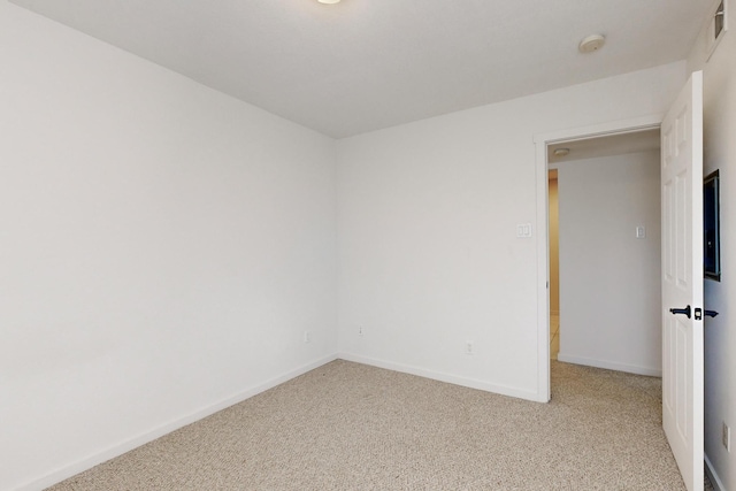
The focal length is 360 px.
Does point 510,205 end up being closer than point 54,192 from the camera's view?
No

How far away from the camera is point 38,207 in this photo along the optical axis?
6.46 ft

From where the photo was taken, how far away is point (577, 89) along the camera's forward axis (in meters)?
2.81

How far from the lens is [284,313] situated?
11.4 feet

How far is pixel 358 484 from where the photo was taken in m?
1.94

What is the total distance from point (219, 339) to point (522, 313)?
2.51 m

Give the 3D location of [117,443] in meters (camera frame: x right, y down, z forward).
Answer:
(-1.56, 1.23, 2.26)

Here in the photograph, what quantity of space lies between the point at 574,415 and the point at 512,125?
7.66 feet

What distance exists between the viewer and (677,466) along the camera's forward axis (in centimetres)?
202

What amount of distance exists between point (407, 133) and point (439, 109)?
45cm

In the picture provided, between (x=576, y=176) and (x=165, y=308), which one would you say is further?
(x=576, y=176)

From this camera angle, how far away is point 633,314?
3.80 meters

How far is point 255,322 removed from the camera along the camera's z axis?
3.20 metres

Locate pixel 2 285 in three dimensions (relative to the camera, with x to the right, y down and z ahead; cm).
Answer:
(-186, 21, 185)

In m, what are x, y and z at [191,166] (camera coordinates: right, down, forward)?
(-1.32, -0.59, 2.71)

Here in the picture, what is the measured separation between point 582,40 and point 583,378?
295cm

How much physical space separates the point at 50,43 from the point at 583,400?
14.3ft

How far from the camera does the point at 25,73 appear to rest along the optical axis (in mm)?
1929

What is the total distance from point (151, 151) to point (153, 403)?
67.3 inches

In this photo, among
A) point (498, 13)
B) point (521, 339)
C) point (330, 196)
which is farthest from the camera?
point (330, 196)

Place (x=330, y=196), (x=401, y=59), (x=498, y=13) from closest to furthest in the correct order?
1. (x=498, y=13)
2. (x=401, y=59)
3. (x=330, y=196)

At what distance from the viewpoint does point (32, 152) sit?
1.95 metres

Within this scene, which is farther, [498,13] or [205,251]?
[205,251]
